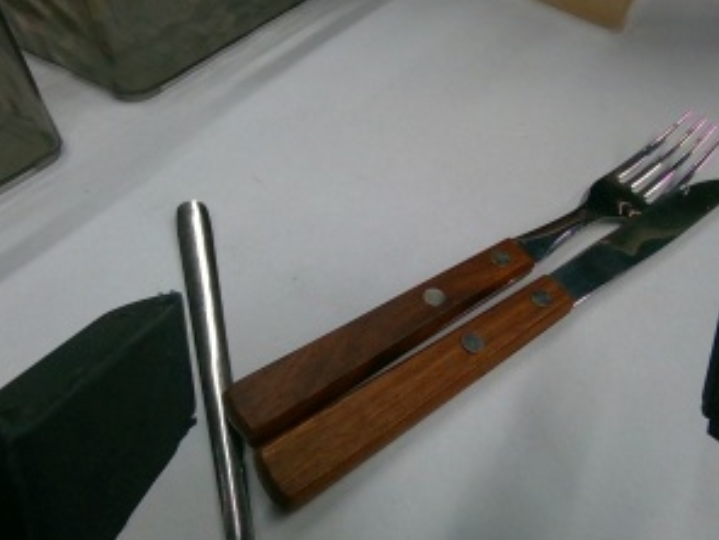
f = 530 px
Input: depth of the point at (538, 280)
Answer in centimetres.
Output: It's about 15.6cm away.
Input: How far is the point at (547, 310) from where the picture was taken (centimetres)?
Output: That's 15.0cm.
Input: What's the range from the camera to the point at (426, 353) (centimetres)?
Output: The depth is 13.8cm.
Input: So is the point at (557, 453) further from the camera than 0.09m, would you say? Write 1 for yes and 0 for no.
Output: 1
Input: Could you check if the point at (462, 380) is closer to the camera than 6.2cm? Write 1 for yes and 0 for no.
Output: 0
